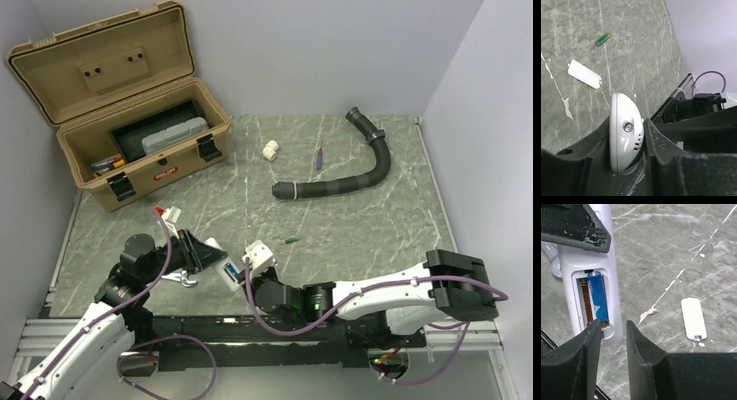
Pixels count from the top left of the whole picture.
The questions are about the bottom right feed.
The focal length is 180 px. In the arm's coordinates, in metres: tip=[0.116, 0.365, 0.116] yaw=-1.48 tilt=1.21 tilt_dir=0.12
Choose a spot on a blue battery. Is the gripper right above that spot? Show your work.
Blue battery: pixel (598, 301)
Spot straight below the gripper: (612, 323)
Offset right in the picture ≈ -0.010 m
Offset up in the picture ≈ 0.015 m
Picture right, in the arm's axes = (cos(yaw), sin(yaw)) = (cos(-1.48), sin(-1.48)) = (0.091, -0.996)
Picture up, in the arm's axes = (-sin(yaw), cos(yaw)) = (0.996, 0.091)
Move = offset right × picture right + offset up × picture up = -0.010 × (0.091, -0.996) + 0.015 × (0.996, 0.091) = (0.014, 0.011) m
Target = tip + move = (0.116, 0.365) + (0.014, 0.011) = (0.130, 0.376) m
Length of the move = √(0.014² + 0.011²) = 0.018 m
Lined up (within 0.02 m)? 0.018 < 0.02, so yes
